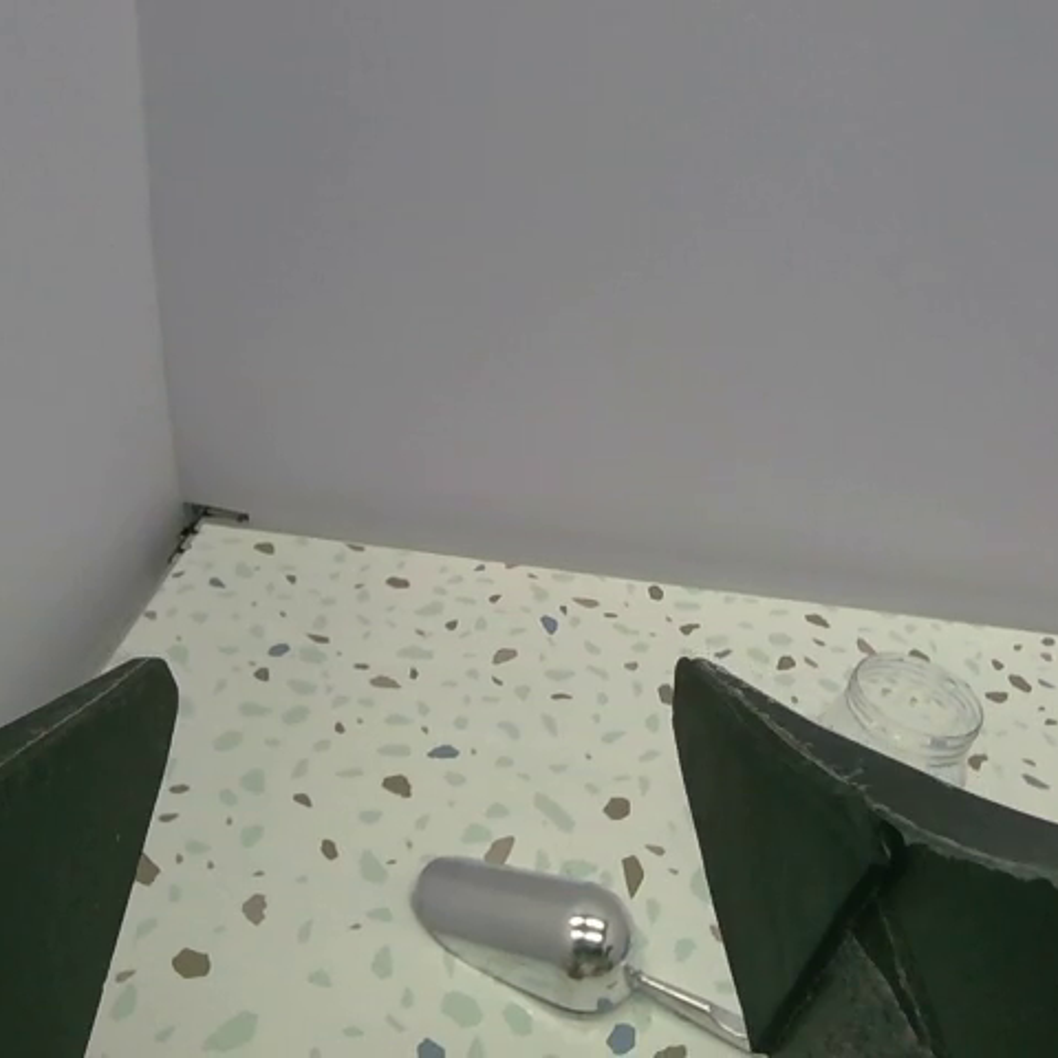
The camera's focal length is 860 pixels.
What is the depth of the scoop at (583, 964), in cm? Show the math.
Actual size ≈ 5.6 cm
Edge pixels: (573, 1011), (601, 889)
Size in pixels = √((601 − 573)² + (1011 − 889)²) = 125 px
Distance = focal length × actual size / size in pixels = 860 × 5.6 / 125 = 38.5 cm
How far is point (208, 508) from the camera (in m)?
0.77
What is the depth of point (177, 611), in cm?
62.7
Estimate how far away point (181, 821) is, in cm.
47.6
